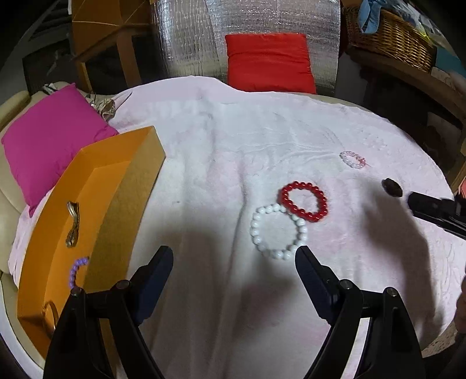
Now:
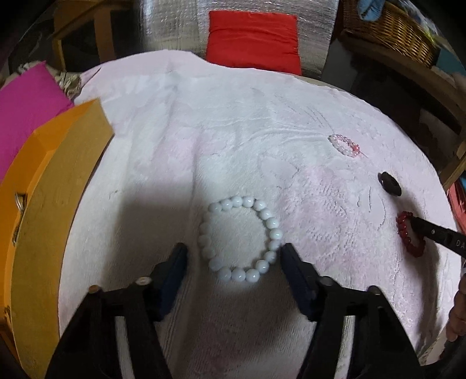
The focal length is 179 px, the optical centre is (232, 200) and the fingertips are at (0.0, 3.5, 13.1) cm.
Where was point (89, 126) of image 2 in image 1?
[150, 149]
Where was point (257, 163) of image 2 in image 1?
[287, 179]
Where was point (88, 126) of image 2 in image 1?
[149, 149]
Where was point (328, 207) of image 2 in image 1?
[340, 207]
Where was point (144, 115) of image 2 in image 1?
[188, 140]
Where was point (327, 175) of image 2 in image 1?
[338, 184]
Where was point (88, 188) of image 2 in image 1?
[150, 198]
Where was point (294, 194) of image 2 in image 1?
[314, 200]
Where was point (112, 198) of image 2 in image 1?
[175, 207]
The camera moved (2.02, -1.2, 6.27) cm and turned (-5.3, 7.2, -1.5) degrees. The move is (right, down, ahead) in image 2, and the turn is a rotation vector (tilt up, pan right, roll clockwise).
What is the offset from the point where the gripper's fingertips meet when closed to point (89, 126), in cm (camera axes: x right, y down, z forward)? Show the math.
Same point in image 1: (150, 149)
Lens distortion: too large to triangulate
Estimated depth ≈ 14.6 cm
Right of the camera ≈ -16.7 cm
Down from the camera ≈ -8.6 cm
From the fingertips = (right, down, depth) − fingertips = (-16.7, -8.6, 14.6) − (0.0, 3.5, 13.1) = (-16.7, -12.1, 1.5) cm
Is that point where the fingertips would close? no
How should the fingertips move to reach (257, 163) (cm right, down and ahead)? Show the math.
Same point in image 1: (287, 179)
Lens distortion: small
With the camera's turn undone = (287, 179) rotated by (5.3, -7.2, 1.5) degrees = (265, 164)
Disparity in x = 265 − 257 = 8 px, too small to triangulate
Estimated depth ≈ 17.1 cm
Right of the camera = (x − centre x) × depth / focal length = (257 − 232) × 17.1 / 179 = 2.4 cm
Down from the camera = (y − centre y) × depth / focal length = (163 − 200) × 17.1 / 179 = -3.5 cm
From the fingertips = (right, down, depth) − fingertips = (2.4, -3.5, 17.1) − (0.0, 3.5, 13.1) = (2.4, -7.0, 4.0) cm
Is that point where the fingertips would close? no
